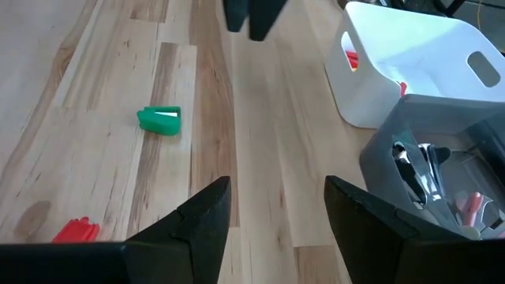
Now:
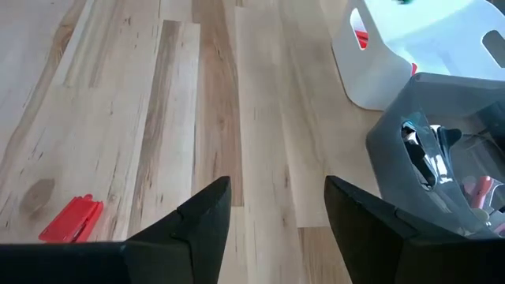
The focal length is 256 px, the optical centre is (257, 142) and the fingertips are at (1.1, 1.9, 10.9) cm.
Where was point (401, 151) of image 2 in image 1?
[392, 169]
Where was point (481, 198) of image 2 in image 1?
[472, 215]
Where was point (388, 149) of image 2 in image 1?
[380, 167]
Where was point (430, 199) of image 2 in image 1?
[422, 216]
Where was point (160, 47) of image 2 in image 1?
[158, 69]
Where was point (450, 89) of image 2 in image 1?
[437, 109]
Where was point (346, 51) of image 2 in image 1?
[338, 72]
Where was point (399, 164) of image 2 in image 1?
[391, 182]
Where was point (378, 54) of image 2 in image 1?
[367, 75]
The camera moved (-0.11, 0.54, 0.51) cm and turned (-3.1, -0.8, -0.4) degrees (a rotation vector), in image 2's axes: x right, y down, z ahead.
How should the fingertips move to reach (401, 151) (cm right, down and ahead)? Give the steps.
Match in image 1: (392, 169)
Lens distortion: small
With the camera's turn undone = (392, 169) rotated by (3.1, 0.8, 0.4) degrees = (396, 156)
Parallax in x = 396 - 401 = -5 px, too small to triangulate
Estimated depth: about 21.6 cm
Right of the camera = (x - centre x) * depth / focal length = (401 - 257) * 21.6 / 256 = 12.2 cm
Down from the camera = (y - centre y) * depth / focal length = (151 - 142) * 21.6 / 256 = 0.8 cm
From the fingertips = (right, down, depth) - fingertips = (12.2, 0.8, 21.6) - (1.1, 1.9, 10.9) = (11.1, -1.1, 10.7) cm
Between the fingers? no
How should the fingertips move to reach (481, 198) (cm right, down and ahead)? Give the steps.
Match in image 1: (472, 215)
Lens distortion: small
With the camera's turn undone = (472, 215) rotated by (3.1, 0.8, 0.4) degrees = (475, 203)
Parallax in x = 475 - 481 = -6 px, too small to triangulate
Estimated depth: about 23.7 cm
Right of the camera: about 21.0 cm
Down from the camera: about 5.2 cm
From the fingertips = (right, down, depth) - fingertips = (21.0, 5.2, 23.7) - (1.1, 1.9, 10.9) = (19.9, 3.3, 12.8) cm
Between the fingers? no
